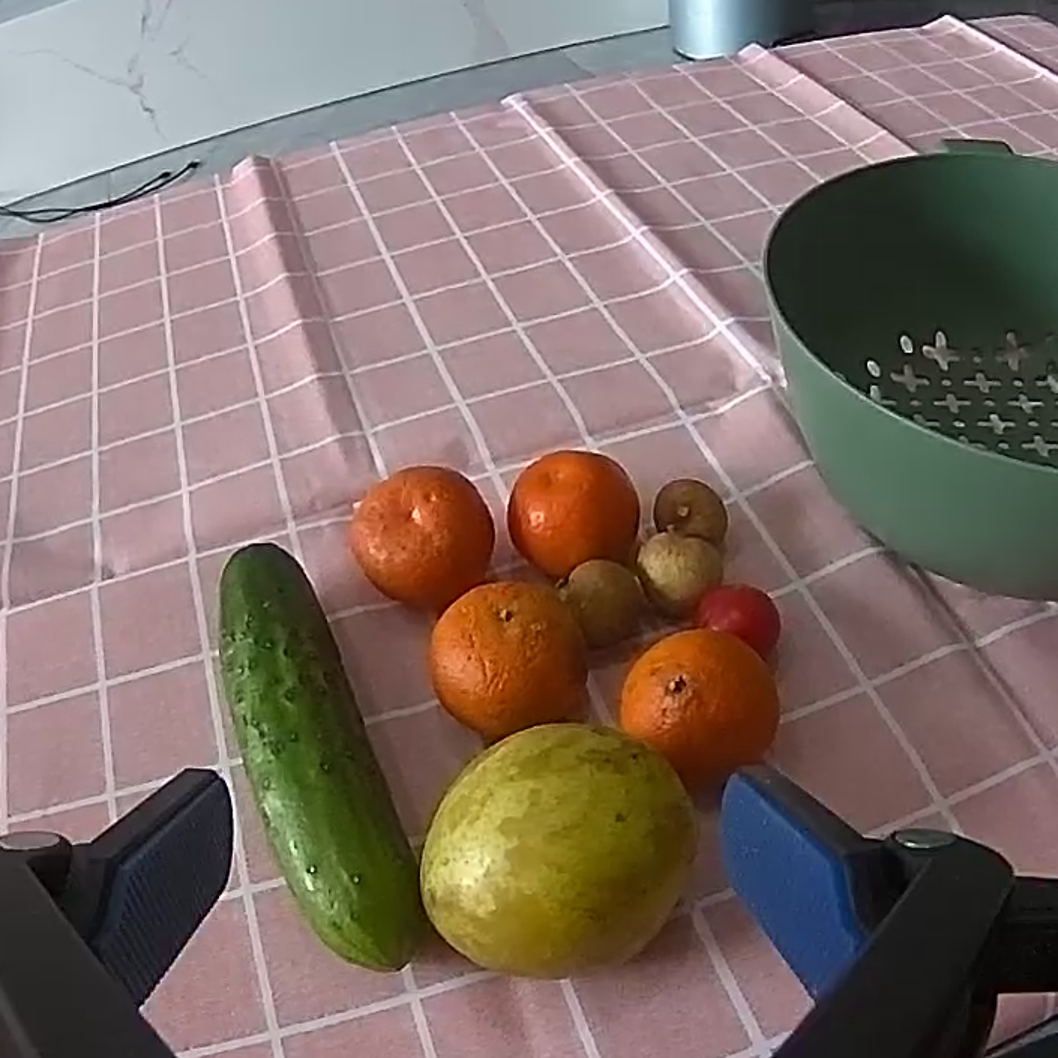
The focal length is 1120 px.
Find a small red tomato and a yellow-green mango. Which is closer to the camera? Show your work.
Small red tomato: at (742, 620), depth ≈ 31.9 cm
Yellow-green mango: at (557, 850), depth ≈ 23.5 cm
Compare the depths: 23.5 < 31.9
Closer: yellow-green mango
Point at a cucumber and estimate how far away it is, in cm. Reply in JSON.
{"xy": [314, 752], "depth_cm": 28.8}
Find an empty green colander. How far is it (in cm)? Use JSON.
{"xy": [1042, 377], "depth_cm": 40.8}
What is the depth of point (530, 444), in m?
0.42
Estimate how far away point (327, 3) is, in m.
1.63
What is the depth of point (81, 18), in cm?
151.5
